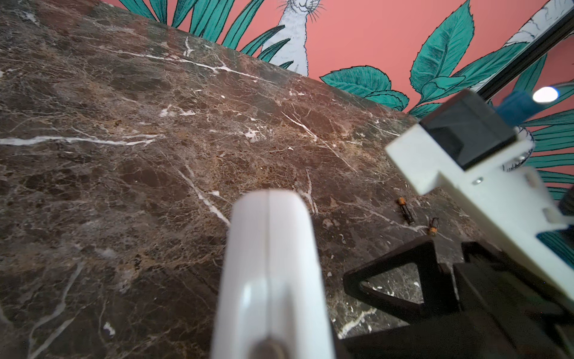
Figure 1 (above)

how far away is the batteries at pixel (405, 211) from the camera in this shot About 33.5 cm
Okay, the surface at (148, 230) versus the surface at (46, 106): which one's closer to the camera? The surface at (148, 230)
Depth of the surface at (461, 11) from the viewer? About 49.3 cm
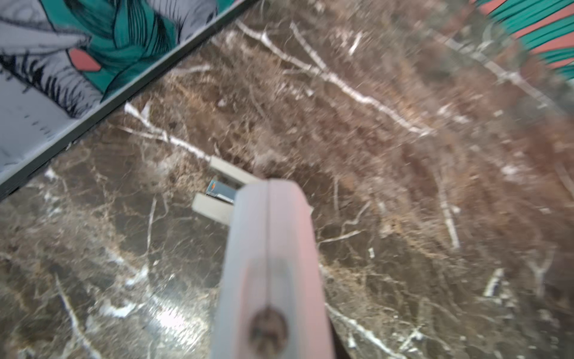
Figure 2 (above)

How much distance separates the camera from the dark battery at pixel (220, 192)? About 17.7 cm
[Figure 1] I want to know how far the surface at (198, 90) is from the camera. About 31.4 cm
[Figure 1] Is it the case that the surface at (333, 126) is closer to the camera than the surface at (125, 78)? No
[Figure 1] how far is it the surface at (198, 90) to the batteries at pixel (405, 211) About 38.2 cm
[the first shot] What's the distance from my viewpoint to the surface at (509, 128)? About 8.7 cm
